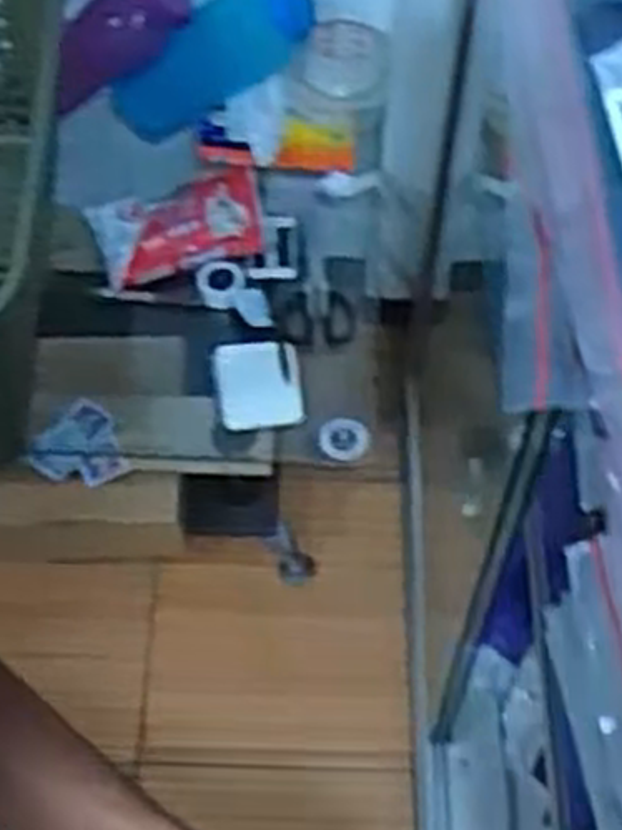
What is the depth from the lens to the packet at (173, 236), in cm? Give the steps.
Opposite edges: (96, 245), (261, 201)
Actual size parallel to the image plane ≈ 19.0 cm
Size in pixels = √((261 − 96)² + (245 − 201)²) = 171 px
Focal length ≈ 1330 px
Distance from the camera = focal length × actual size / size in pixels = 1330 × 19.0 / 171 = 147.8 cm
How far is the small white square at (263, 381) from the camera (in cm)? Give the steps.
Opposite edges: (213, 388), (302, 388)
Actual size parallel to the image plane ≈ 9.4 cm
Size in pixels = 302 − 213 = 89 px
Distance from the camera = focal length × actual size / size in pixels = 1330 × 9.4 / 89 = 140.5 cm
